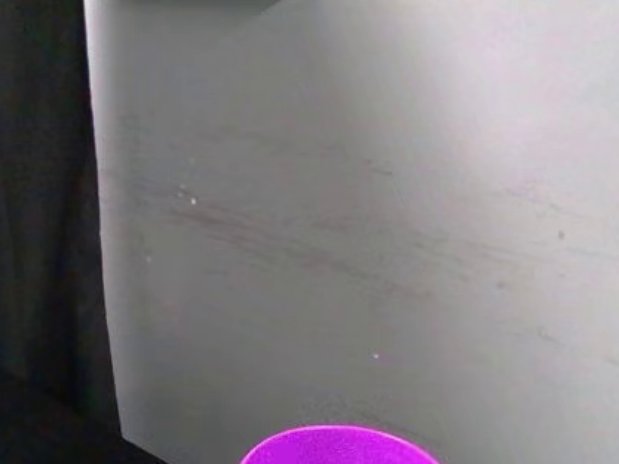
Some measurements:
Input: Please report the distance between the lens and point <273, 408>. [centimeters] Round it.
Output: 86 cm
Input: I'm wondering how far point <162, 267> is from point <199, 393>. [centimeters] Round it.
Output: 22 cm
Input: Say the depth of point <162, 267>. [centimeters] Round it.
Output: 93 cm
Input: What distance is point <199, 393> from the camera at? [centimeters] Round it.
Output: 94 cm
